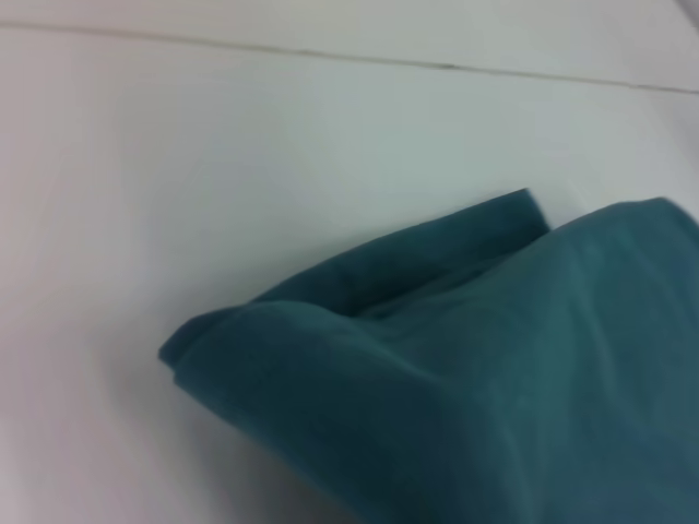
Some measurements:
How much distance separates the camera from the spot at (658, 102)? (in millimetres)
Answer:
Roughly 579 millimetres from the viewpoint.
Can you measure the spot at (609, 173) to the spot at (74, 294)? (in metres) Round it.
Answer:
Straight line: 0.37 metres.
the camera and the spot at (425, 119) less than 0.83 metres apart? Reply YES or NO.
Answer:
YES
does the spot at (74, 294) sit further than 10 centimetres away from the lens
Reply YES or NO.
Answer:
YES
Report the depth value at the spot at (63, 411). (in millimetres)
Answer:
I'd say 204 millimetres.
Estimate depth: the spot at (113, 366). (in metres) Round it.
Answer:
Looks like 0.22 metres.
